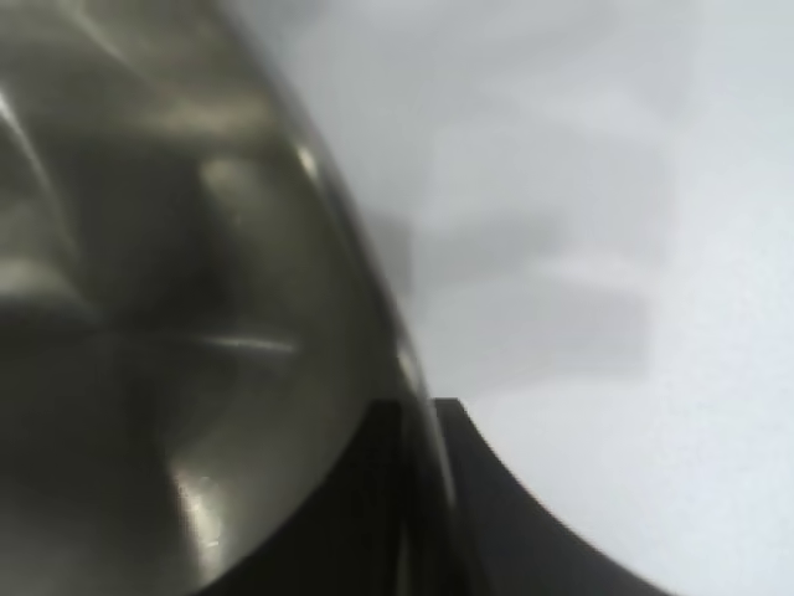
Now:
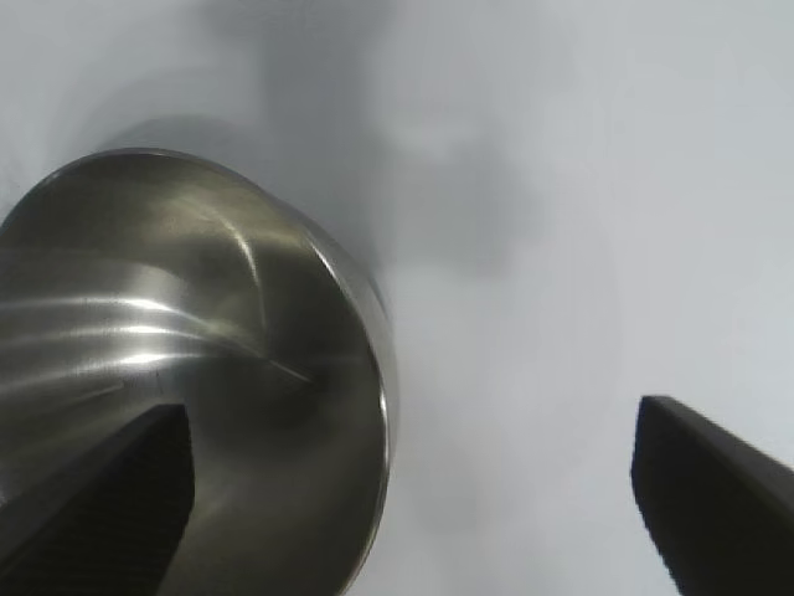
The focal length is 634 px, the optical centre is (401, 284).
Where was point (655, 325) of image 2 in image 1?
[625, 136]
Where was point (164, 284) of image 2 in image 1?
out of view
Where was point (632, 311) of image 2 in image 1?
[583, 111]
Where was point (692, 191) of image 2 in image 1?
out of view
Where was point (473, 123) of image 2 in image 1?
out of view
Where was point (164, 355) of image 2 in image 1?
out of view
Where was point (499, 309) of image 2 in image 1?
[342, 127]
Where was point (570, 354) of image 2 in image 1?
[474, 203]
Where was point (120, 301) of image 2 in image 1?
out of view
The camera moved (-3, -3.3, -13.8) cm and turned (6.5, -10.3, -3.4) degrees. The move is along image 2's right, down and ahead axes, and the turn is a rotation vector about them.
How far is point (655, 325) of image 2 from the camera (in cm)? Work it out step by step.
Same point in image 1: (625, 136)
Lens distortion: small
With the camera's turn undone = (625, 136) rotated by (-6.5, 10.3, 3.4) degrees = (765, 219)
Disparity in x = 765 - 655 = 110 px
Pixels from centre = 765 - 401 = 364 px
Depth = (focal length × move right - pixels from centre × move ahead) / disparity = (634 × (-3) - 364 × (-13.8)) / 110 = (-1902 - (-5023.2)) / 110 = 3121.2 / 110 = 28.4 cm
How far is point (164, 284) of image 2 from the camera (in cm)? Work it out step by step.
Same point in image 1: out of view, so can't triangulate
Estimated depth ≈ 31.7 cm
